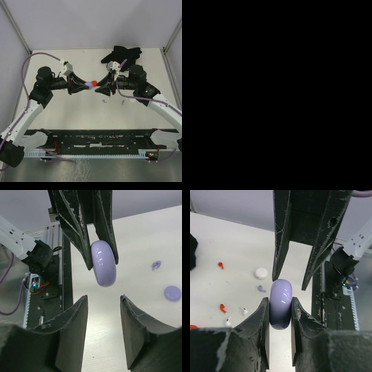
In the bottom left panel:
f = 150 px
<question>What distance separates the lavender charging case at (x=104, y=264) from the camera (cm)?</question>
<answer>13.6 cm</answer>
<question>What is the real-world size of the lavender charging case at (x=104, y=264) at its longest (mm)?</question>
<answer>47 mm</answer>
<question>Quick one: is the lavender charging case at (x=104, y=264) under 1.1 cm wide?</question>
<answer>no</answer>
